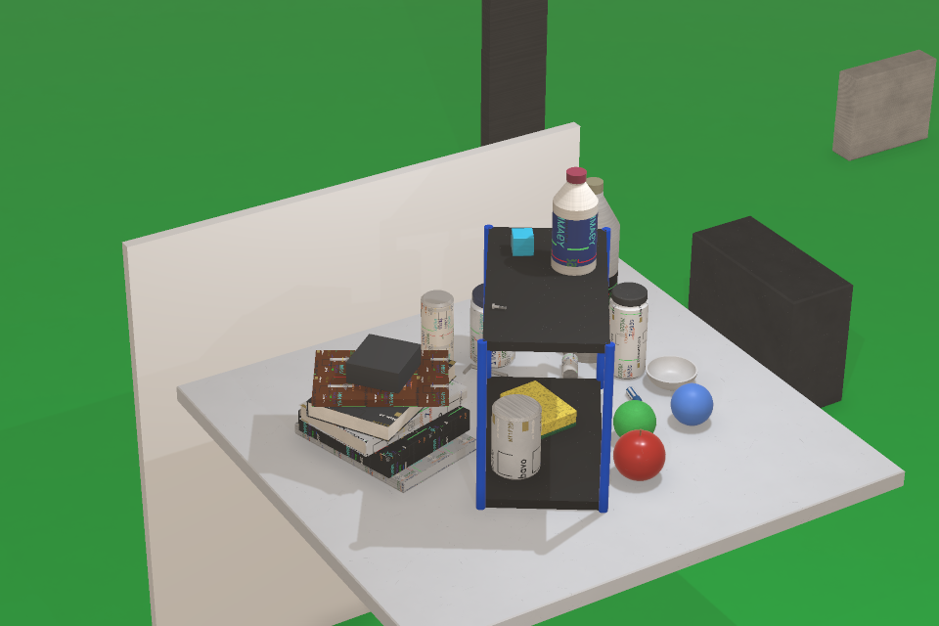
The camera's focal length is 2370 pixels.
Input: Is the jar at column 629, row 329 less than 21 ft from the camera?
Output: yes
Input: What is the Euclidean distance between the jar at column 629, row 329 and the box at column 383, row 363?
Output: Around 1.4 ft.
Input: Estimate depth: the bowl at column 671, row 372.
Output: Roughly 12.6 ft.
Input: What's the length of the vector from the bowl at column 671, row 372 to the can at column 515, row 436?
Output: Roughly 1.4 ft in a straight line.
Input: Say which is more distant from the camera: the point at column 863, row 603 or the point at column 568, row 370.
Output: The point at column 863, row 603, it's more distant.
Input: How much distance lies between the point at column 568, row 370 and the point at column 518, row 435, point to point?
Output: Somewhere around 1.1 ft.
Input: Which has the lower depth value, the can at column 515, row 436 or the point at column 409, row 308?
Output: The can at column 515, row 436, it seems.
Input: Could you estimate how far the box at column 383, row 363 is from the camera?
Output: I'd say 11.7 ft.
